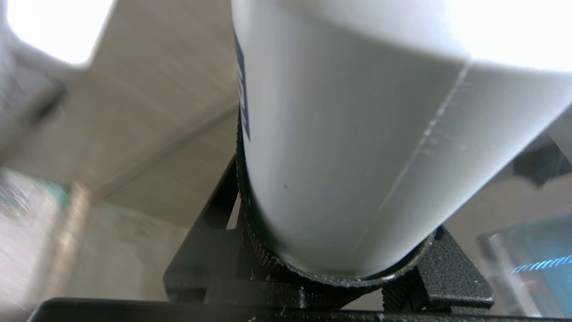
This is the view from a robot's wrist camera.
- Which has the larger distance to the camera, the spot at pixel (224, 126) or the spot at pixel (27, 103)?
- The spot at pixel (224, 126).
- Let me know the depth of the spot at pixel (41, 81).
- Approx. 253 mm.
- Work out how far the spot at pixel (224, 126) is from the spot at pixel (41, 81).
- Approx. 415 mm.
